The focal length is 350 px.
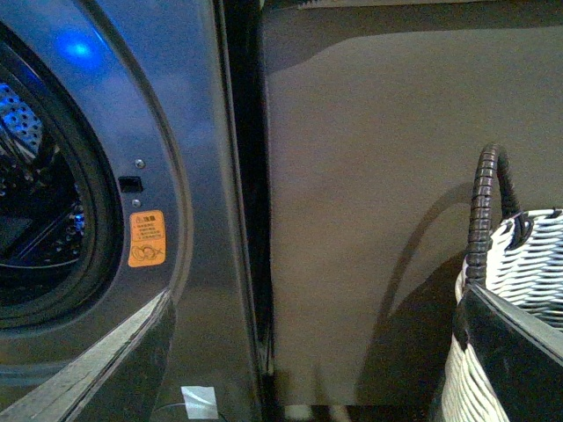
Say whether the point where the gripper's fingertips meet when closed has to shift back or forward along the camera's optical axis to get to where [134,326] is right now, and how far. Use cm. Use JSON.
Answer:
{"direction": "back", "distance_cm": 2.0}

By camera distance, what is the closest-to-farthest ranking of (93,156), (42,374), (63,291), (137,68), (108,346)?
1. (108,346)
2. (137,68)
3. (93,156)
4. (63,291)
5. (42,374)

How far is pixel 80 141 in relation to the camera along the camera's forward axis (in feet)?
0.92

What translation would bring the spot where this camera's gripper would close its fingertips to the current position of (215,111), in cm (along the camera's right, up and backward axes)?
(-5.8, 10.1, -16.3)

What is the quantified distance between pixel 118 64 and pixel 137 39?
0.96 inches

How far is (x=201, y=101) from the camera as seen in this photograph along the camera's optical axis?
25.8 centimetres

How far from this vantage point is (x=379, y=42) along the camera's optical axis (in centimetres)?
25.6

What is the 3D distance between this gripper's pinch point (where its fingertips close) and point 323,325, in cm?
34.1

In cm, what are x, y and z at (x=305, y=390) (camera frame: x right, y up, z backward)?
(3.4, -25.0, -49.6)

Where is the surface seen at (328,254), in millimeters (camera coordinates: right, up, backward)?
(48, -41, -363)

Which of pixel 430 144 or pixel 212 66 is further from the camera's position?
pixel 430 144

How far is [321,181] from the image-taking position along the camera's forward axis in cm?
31.7

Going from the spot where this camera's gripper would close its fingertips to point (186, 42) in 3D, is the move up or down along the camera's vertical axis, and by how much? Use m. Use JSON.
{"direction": "up", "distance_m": 0.140}

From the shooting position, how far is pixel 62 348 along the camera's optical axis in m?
0.42

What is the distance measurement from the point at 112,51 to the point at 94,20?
0.02m

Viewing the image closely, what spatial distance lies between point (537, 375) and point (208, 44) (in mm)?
246

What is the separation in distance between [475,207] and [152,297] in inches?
12.31

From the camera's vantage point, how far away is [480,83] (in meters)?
0.27

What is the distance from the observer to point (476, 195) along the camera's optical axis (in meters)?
0.21

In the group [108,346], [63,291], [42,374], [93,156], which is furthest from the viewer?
[42,374]

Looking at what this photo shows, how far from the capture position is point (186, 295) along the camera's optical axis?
1.187 ft

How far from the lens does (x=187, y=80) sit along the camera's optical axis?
250 millimetres

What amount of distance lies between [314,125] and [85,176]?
201 mm

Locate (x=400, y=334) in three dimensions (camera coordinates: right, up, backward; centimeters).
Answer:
(14.4, -14.5, -42.4)

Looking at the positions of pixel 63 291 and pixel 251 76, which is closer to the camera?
pixel 251 76

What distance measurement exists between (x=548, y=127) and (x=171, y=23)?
1.008 feet

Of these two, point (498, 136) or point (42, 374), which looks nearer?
point (498, 136)
